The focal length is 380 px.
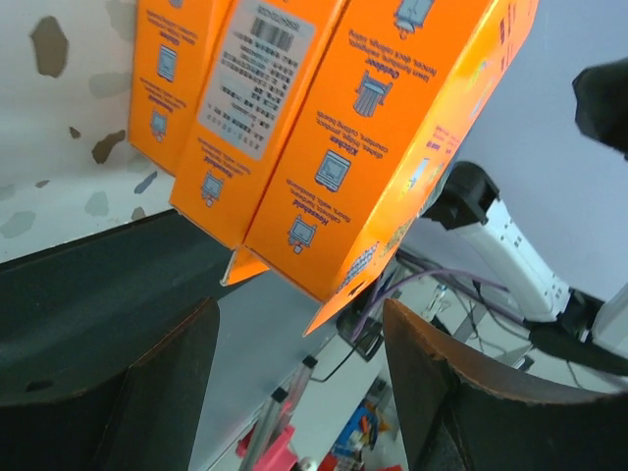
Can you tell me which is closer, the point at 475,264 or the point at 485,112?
the point at 485,112

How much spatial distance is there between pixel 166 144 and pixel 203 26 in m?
0.053

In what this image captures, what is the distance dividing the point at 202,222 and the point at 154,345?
0.245 ft

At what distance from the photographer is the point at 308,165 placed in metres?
0.135

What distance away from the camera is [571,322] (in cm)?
53.8

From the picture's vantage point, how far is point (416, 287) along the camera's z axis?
4.915ft

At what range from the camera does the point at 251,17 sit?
13.1 centimetres

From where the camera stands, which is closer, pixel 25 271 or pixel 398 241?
pixel 25 271

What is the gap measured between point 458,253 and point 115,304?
76.8 cm

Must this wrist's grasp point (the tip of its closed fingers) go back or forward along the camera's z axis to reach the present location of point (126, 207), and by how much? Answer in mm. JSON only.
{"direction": "forward", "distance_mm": 56}

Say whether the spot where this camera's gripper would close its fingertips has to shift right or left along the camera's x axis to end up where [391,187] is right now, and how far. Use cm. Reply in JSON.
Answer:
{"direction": "right", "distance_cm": 3.2}

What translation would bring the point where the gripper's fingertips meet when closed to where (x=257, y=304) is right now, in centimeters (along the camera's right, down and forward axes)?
(-6.2, 4.9, 27.8)

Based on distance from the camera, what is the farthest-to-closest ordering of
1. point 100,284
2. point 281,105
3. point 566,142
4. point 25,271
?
point 566,142, point 100,284, point 25,271, point 281,105

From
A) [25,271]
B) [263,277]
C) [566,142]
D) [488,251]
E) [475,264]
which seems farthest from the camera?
[475,264]

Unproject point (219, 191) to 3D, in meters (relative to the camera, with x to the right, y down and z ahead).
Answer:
(-0.040, -0.019, 0.152)

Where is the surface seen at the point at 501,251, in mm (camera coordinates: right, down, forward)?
(246, 18, 516)

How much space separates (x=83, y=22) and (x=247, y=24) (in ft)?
0.207

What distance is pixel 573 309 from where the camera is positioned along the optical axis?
548 millimetres

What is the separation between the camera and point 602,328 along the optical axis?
0.500 m

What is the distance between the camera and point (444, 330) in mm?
1487

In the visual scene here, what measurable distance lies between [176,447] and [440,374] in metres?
0.072

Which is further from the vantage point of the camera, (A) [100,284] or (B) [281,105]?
(A) [100,284]

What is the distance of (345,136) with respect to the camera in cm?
12.7

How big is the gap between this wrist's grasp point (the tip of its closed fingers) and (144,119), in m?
0.106

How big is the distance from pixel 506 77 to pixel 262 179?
73.2cm

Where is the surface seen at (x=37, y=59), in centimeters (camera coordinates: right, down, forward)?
(-10.0, -6.4, 13.4)

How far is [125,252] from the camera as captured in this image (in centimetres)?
21.8
